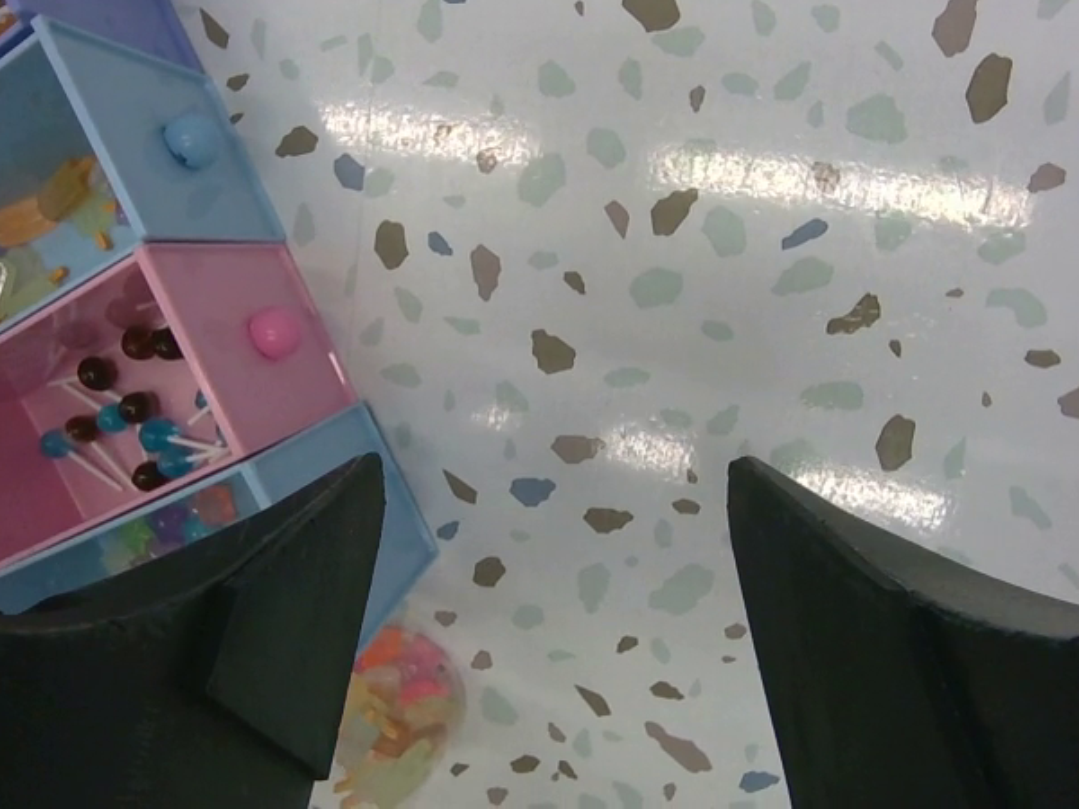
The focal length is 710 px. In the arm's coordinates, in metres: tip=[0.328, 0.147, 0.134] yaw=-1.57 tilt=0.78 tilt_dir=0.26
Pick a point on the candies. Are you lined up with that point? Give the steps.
Candies: pixel (403, 698)
Spot straight below the gripper: (637, 394)
Error right in the image ≈ -0.094 m
Error up in the image ≈ -0.129 m
Image right, in the arm's axes = (cos(yaw), sin(yaw)) = (cos(-1.57), sin(-1.57)) = (0.001, -1.000)
Image up, in the arm's axes = (-sin(yaw), cos(yaw)) = (1.000, 0.001)
Move = error right · image right + error up · image up = -0.094 · (0.001, -1.000) + (-0.129) · (1.000, 0.001) = (-0.129, 0.094) m
New position = tip + move = (0.328, 0.147) + (-0.129, 0.094) = (0.199, 0.241) m
Distance to move = √((-0.129)² + 0.094²) = 0.160 m
Lined up (within 0.02 m)? 0.160 ≥ 0.02, so no
